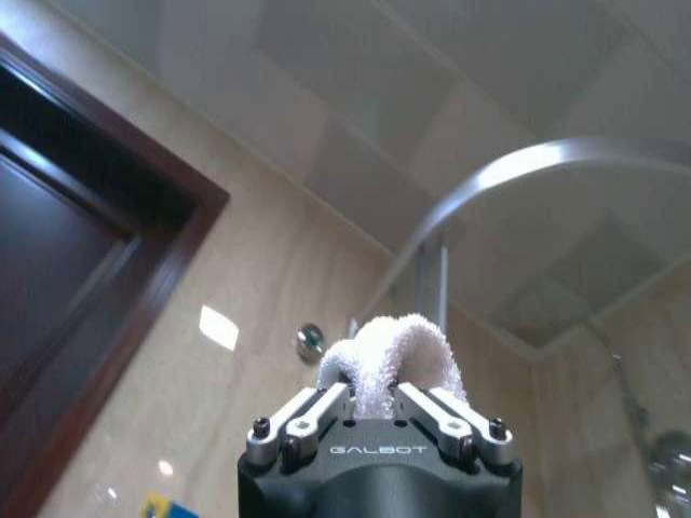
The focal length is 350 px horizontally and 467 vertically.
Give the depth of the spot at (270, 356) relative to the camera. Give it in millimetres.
The distance from the camera to the spot at (270, 356) is 1031 mm.
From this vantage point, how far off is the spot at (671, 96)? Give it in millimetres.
Relative to the camera, the spot at (671, 96) sits at a depth of 935 mm.
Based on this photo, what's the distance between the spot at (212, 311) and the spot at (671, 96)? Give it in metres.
Between the spot at (212, 311) and the spot at (671, 96), the distance is 1.34 m.
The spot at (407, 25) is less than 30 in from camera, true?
nope
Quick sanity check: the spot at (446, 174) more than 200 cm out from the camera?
nope
